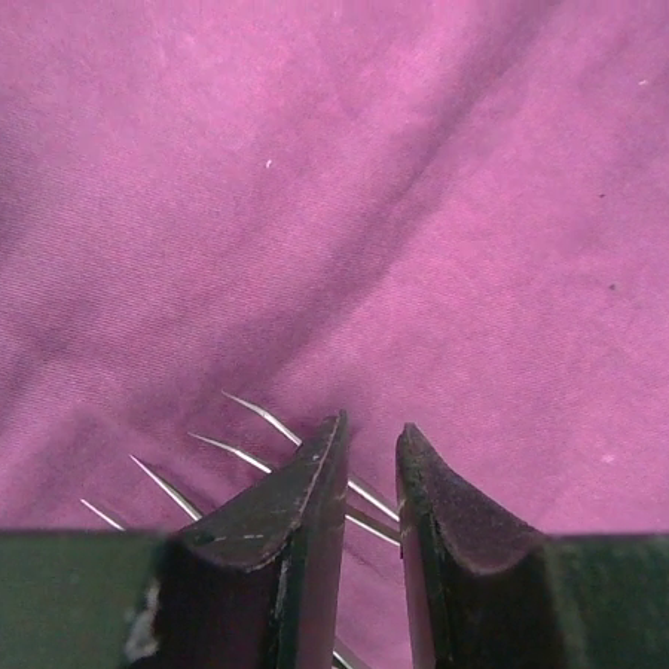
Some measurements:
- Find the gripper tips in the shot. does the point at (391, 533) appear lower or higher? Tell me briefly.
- The point at (391, 533) is lower in the shot.
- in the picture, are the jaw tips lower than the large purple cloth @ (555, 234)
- Yes.
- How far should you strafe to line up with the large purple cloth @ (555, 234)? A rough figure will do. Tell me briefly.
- Best guess: 0.05 meters to the right.
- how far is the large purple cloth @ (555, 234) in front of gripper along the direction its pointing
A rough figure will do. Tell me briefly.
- 0.06 meters ahead.
